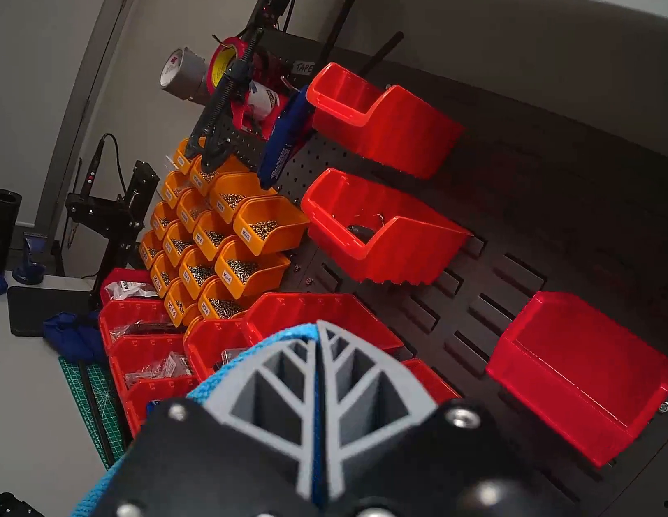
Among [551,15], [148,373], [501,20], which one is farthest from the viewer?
[148,373]

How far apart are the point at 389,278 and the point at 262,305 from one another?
14.3cm

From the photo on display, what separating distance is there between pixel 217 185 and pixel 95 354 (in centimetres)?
41.4

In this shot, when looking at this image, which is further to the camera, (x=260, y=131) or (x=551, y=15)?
(x=260, y=131)

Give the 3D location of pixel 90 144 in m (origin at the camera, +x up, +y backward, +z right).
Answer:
(0.595, -1.968, -1.303)

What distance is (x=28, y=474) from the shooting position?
1.643 ft

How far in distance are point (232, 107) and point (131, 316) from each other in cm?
42.6

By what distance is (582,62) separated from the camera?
47.0cm

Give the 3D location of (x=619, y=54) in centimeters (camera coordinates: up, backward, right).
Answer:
(25.0, -43.8, 36.0)

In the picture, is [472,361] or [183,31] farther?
[183,31]

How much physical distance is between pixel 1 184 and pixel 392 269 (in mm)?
2476

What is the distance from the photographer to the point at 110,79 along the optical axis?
1.872m

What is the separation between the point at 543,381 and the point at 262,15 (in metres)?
0.854

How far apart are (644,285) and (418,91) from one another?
347 millimetres

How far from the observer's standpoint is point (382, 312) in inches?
20.15

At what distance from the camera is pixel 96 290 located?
85.8 cm

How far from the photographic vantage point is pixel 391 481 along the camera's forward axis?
6.4 cm

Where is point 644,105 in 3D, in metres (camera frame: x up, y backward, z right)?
(0.176, -0.420, 0.369)

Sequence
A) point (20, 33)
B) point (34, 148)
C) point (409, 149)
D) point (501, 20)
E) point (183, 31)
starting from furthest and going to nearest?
1. point (34, 148)
2. point (20, 33)
3. point (183, 31)
4. point (501, 20)
5. point (409, 149)

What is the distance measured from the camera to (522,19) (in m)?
0.528

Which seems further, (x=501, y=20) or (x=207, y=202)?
(x=207, y=202)

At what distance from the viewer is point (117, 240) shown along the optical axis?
2.498 feet

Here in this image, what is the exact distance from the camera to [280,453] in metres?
0.073
